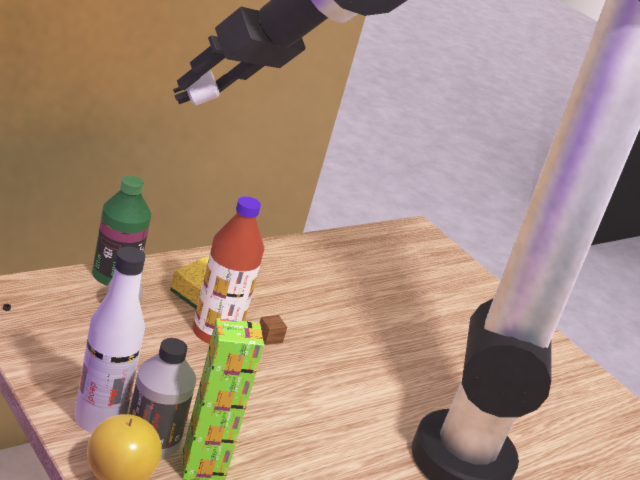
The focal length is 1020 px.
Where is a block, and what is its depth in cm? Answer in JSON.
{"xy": [272, 329], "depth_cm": 138.2}
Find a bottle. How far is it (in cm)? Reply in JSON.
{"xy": [121, 227], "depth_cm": 136.6}
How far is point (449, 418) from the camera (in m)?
1.246
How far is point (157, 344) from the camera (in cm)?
133.4
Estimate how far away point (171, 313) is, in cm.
139.9
